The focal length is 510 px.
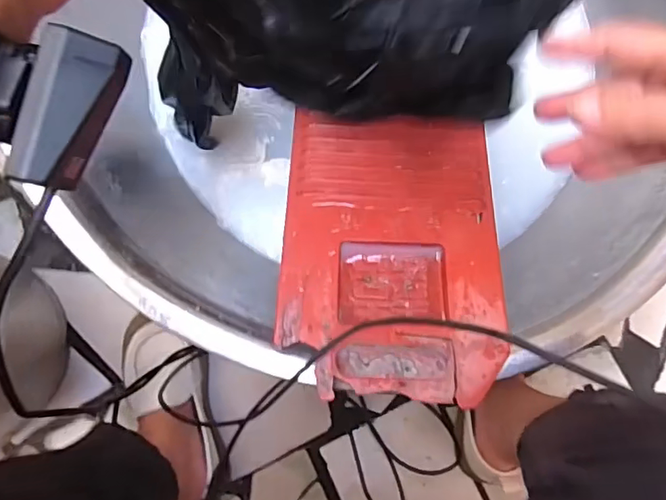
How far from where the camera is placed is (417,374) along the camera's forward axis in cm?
43.7

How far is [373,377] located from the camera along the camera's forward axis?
43.0cm

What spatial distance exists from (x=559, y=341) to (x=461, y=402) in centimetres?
11.7

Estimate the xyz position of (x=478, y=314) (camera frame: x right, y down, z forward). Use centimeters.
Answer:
(12.7, 5.5, 43.7)

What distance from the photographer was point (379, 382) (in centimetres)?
41.8

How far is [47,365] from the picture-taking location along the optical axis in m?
0.65

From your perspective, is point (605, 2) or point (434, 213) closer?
point (434, 213)

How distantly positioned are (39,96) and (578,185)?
23.31 inches

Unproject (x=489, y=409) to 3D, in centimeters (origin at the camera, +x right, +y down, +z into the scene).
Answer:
(17.9, 17.8, 58.1)

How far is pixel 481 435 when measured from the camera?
58.8 centimetres

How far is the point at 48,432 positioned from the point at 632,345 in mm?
760

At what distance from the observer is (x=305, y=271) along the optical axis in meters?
0.45

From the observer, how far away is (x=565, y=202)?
24.23 inches

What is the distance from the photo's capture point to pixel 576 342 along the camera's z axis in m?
0.46

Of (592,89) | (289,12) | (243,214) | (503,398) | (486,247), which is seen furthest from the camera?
(243,214)

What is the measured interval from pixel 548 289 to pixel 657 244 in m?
0.11

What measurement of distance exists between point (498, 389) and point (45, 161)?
1.662 feet

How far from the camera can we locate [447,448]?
67.8 centimetres

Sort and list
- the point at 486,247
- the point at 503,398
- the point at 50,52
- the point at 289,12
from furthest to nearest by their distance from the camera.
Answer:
the point at 503,398
the point at 486,247
the point at 289,12
the point at 50,52

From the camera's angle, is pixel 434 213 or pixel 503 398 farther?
pixel 503 398

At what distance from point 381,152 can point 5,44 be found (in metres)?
0.33

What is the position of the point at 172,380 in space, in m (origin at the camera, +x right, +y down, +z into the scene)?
(-0.179, 0.146, 0.621)
